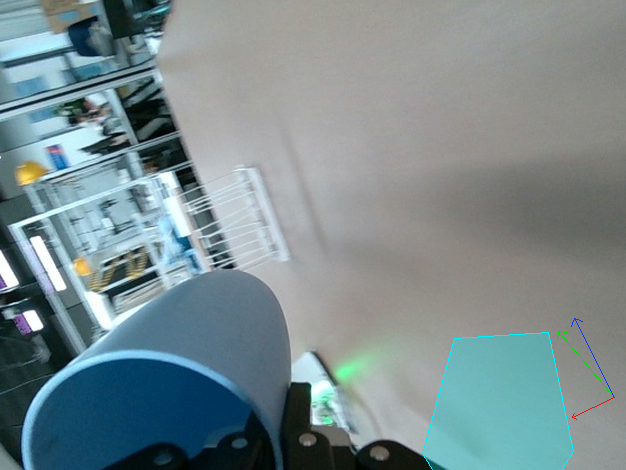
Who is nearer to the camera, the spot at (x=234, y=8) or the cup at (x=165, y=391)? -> cup at (x=165, y=391)
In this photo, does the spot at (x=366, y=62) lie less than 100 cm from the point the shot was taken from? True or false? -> true
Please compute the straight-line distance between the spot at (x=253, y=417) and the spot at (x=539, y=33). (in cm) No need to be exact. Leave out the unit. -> 30
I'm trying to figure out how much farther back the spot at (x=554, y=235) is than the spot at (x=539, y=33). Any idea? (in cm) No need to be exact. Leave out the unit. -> 5
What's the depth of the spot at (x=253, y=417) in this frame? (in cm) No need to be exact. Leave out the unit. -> 13
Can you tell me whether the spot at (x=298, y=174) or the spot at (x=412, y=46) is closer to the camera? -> spot at (x=412, y=46)
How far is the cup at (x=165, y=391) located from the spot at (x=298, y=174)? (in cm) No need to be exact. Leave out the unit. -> 63
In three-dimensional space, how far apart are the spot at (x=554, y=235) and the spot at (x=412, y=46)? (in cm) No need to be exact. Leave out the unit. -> 21
